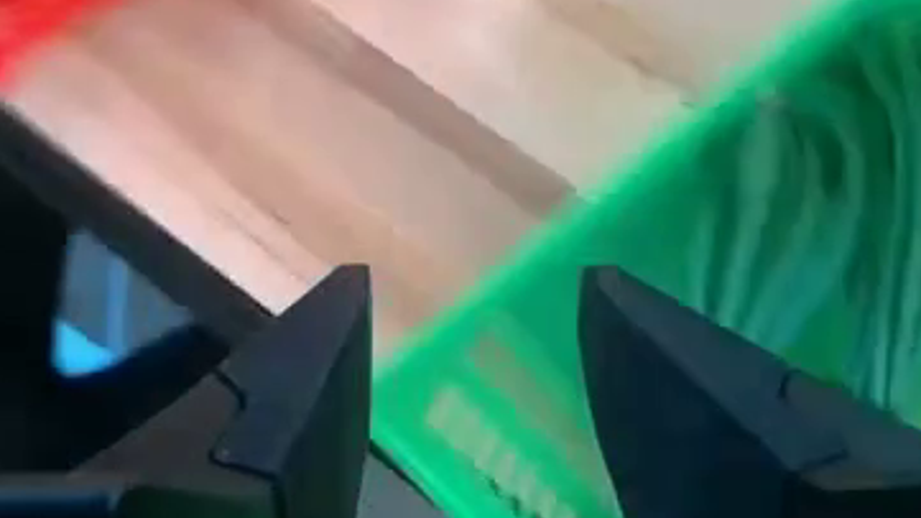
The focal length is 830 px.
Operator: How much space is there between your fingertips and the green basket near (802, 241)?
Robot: 11.6cm.
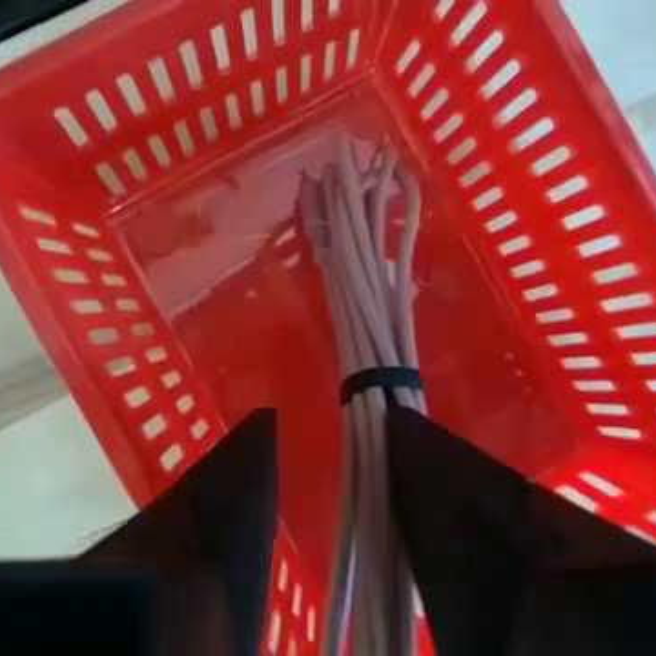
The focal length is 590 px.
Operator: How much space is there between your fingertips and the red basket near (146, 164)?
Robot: 8.2cm.
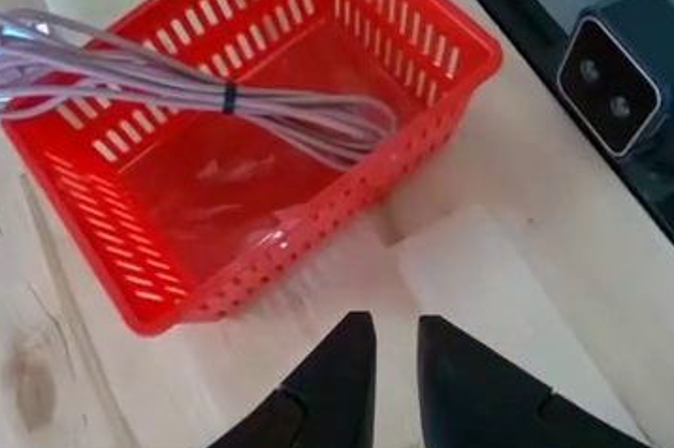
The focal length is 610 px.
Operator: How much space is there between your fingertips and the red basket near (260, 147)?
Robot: 18.3cm.
